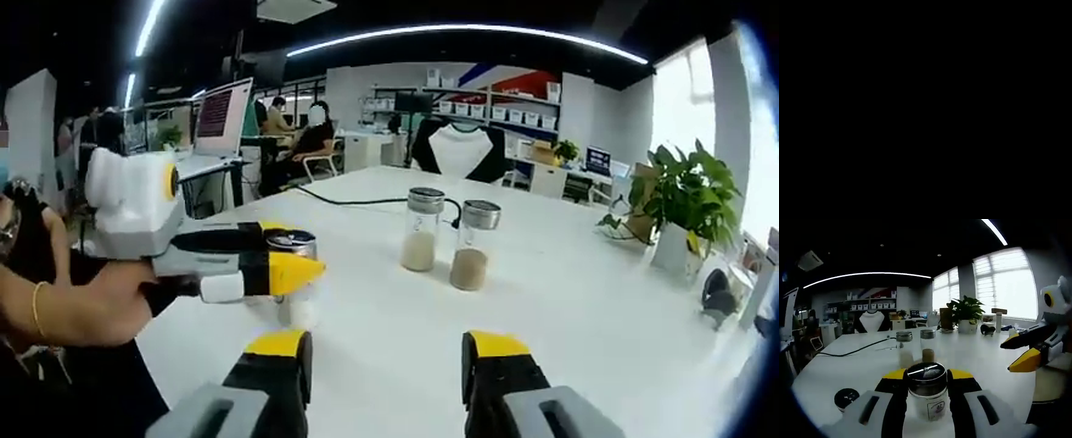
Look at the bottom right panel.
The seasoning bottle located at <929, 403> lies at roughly 3.2 in from the camera.
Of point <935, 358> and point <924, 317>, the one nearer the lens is point <935, 358>.
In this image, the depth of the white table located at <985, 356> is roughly 14.4 in.
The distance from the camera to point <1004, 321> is 66.6 in.
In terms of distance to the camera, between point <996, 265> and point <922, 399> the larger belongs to point <996, 265>.
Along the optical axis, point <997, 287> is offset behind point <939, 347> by 48.6 in.
